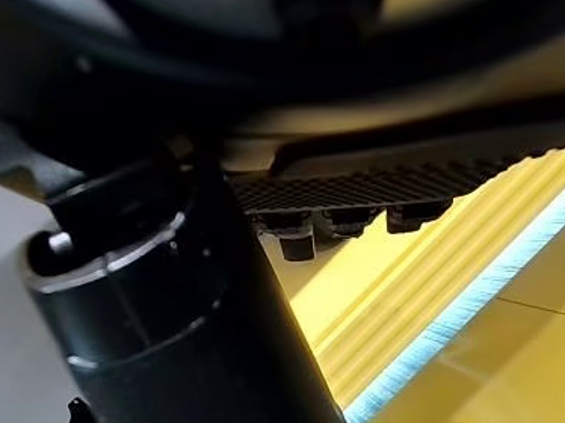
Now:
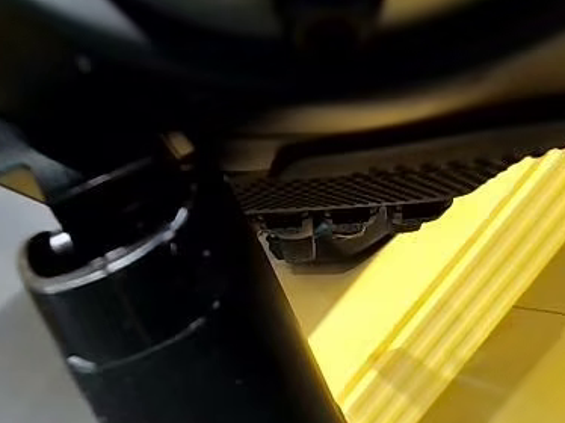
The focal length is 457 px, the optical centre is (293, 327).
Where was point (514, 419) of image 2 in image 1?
[484, 405]
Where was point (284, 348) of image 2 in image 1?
on the gripper
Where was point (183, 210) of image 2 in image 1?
on the gripper
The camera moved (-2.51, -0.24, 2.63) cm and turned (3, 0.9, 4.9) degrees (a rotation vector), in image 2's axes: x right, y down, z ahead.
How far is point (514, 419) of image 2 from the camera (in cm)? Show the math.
In image 1: (484, 405)
Lens distortion: small
Corrected for the turn = (484, 405) rotated by (-3, -0.9, -4.9) degrees = (484, 413)
Disparity in x = 484 - 514 = -30 px
Pixels from centre = 484 - 293 = 191 px
Depth = (focal length * move right - pixels from centre * move ahead) / disparity = (457 * (-2.51) - 191 * 2.63) / (-30) = (-1147.07 - 502.33) / (-30) = -1649.4 / (-30) = 55.0 cm
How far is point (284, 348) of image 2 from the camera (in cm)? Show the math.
In image 1: it moves with the camera, so can't triangulate
Depth: about 6.3 cm
